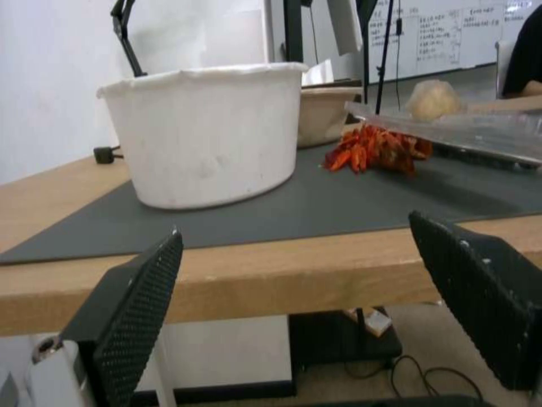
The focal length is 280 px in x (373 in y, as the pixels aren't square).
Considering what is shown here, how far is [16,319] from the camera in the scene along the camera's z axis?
172 mm

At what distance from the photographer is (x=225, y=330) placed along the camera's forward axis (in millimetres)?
979

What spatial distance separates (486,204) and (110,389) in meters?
0.23

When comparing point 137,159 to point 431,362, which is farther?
point 431,362

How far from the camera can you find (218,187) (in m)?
0.26

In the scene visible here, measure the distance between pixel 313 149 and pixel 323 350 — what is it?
32.98 inches

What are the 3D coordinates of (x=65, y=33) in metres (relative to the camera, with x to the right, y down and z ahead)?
(-0.589, -0.369, 0.783)

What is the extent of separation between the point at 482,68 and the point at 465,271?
3136 millimetres

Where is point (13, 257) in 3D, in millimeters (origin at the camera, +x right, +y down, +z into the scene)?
(-203, 31, 215)

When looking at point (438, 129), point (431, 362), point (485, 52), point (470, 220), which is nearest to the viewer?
point (470, 220)

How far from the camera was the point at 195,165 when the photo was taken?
0.24 metres

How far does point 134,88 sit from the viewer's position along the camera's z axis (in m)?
0.23

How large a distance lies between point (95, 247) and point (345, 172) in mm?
246

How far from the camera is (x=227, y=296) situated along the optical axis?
0.15 m

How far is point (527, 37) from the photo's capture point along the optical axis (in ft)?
5.15

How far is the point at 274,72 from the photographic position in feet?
0.80

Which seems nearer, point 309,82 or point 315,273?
point 315,273

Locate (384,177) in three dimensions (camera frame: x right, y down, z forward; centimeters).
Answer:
(11.5, -2.0, 27.5)

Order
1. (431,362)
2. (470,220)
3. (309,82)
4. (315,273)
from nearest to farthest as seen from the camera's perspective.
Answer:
(315,273) < (470,220) < (309,82) < (431,362)

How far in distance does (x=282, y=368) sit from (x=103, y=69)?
3.103 feet

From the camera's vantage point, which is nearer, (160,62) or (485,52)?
(160,62)

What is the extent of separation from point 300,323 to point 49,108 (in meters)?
1.10

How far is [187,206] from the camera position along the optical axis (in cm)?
26.0
